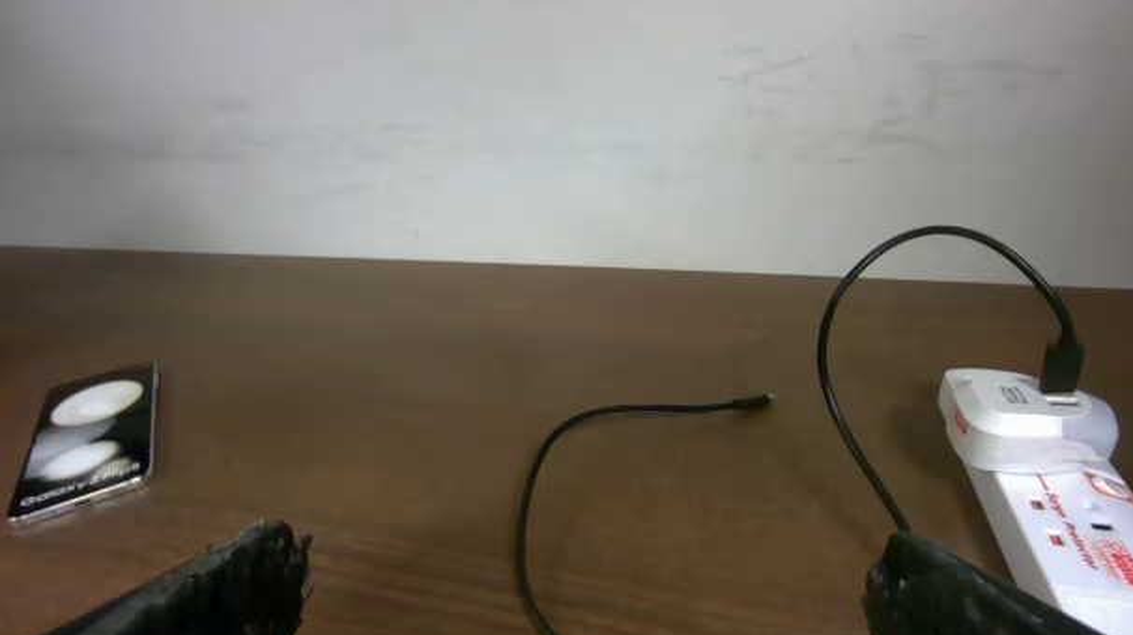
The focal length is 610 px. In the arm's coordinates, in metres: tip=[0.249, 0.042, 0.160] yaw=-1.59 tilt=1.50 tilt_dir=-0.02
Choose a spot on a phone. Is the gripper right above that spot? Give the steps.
Phone: pixel (88, 460)
Spot straight below the gripper: below the image
Error right in the image ≈ -0.335 m
Error up in the image ≈ 0.234 m
Image right, in the arm's axes = (cos(yaw), sin(yaw)) = (cos(-1.59), sin(-1.59)) = (-0.019, -1.000)
Image up, in the arm's axes = (-sin(yaw), cos(yaw)) = (1.000, -0.019)
Move = error right · image right + error up · image up = -0.335 · (-0.019, -1.000) + 0.234 · (1.000, -0.019) = (0.240, 0.331) m
Goal = tip + move = (0.249, 0.042) + (0.240, 0.331) = (0.489, 0.373) m
Length of the move = √(0.240² + 0.331²) = 0.409 m
Lined up (within 0.02 m)? 0.409 ≥ 0.02, so no
